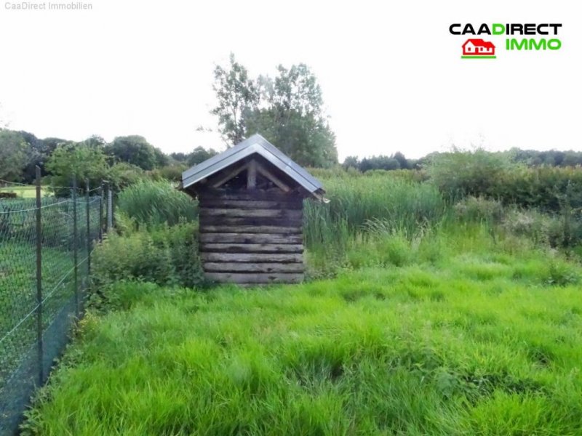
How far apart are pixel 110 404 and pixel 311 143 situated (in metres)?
32.1

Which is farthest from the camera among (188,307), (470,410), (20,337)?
(188,307)

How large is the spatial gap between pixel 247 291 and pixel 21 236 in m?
3.28

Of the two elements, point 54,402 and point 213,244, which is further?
point 213,244

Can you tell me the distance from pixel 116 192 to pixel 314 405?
11235 mm

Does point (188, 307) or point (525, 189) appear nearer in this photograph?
point (188, 307)

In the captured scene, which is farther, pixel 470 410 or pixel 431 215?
pixel 431 215

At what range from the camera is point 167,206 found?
34.4 ft

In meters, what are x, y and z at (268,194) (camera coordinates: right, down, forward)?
(-0.37, -0.39, 6.88)

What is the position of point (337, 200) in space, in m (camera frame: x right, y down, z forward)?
(1.21, -0.44, 10.71)

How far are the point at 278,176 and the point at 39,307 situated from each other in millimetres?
4391

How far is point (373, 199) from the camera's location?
1079 centimetres

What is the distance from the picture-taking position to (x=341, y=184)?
11578 millimetres

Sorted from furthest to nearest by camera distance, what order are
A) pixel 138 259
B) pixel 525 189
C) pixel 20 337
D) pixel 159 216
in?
pixel 525 189
pixel 159 216
pixel 138 259
pixel 20 337

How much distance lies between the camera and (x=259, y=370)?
3199mm

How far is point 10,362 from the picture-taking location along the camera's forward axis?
9.73 ft

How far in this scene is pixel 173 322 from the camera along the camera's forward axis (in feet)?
14.6

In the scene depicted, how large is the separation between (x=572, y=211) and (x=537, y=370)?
8447 millimetres

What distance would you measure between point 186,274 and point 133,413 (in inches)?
153

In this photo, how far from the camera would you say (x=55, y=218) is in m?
3.96

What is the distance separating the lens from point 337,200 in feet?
35.2

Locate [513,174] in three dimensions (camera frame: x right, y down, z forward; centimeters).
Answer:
(680, -132, 1269)

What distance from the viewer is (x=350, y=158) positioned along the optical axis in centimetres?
4331
